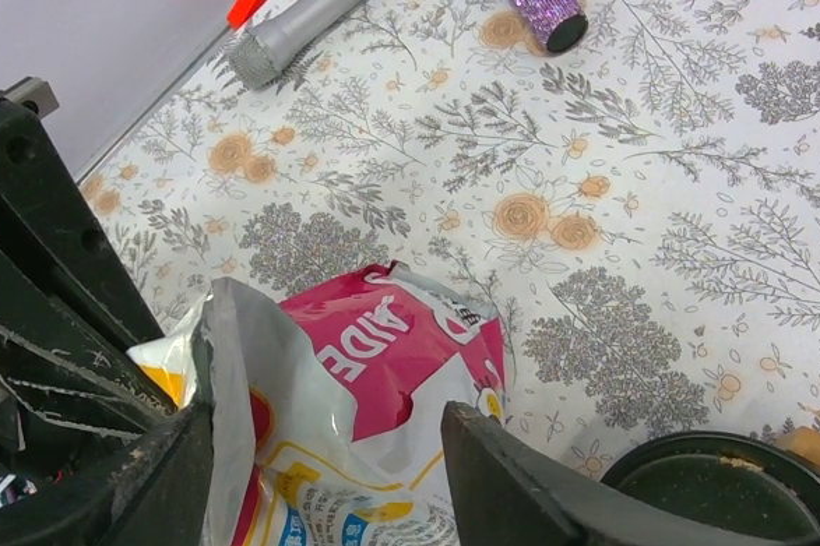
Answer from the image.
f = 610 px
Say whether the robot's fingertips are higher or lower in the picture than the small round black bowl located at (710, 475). In the picture, the robot's fingertips appear higher than the small round black bowl located at (710, 475).
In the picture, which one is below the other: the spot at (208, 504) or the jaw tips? The spot at (208, 504) appears below the jaw tips in the picture.
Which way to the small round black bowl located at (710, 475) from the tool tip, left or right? Right.
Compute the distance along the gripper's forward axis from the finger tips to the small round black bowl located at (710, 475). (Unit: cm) 7.6 centimetres from the fingertips.
